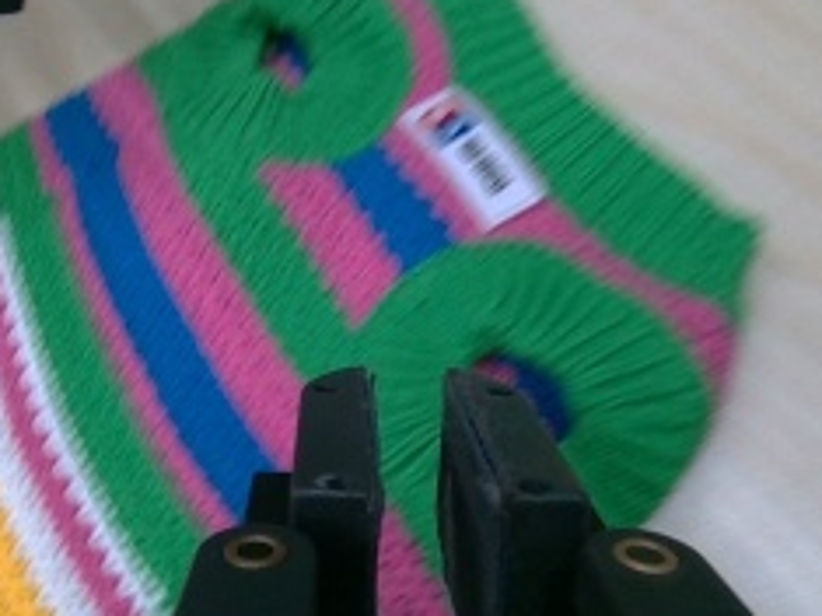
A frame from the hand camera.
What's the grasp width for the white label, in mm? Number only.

18

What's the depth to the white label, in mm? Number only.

177

